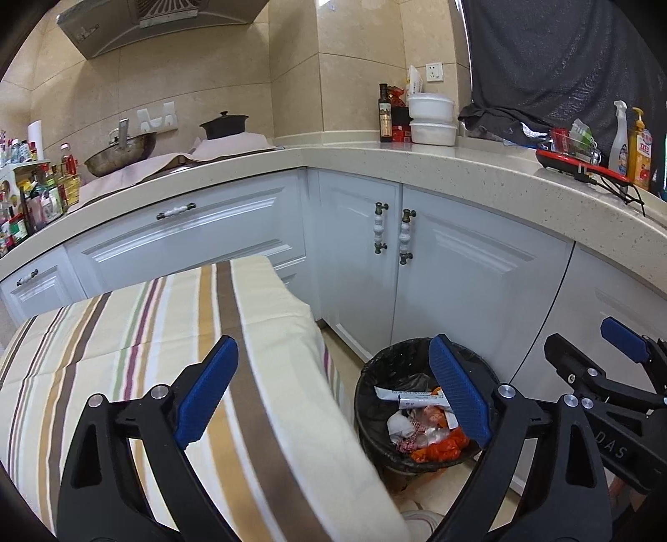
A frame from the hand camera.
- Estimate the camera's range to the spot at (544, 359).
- 30.4 centimeters
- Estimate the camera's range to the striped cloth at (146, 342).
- 27.5 centimeters
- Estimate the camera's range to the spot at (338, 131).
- 84.0 centimeters
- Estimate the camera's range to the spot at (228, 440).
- 17.3 centimeters
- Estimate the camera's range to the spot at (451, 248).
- 43.0 centimeters
